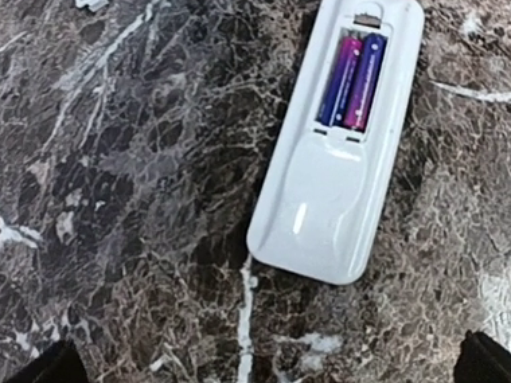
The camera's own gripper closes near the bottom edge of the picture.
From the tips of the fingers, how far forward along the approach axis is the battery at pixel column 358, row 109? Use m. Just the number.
0.109
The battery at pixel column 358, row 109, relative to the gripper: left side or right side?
right
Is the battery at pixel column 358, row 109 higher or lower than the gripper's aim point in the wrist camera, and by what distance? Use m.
0.017 up
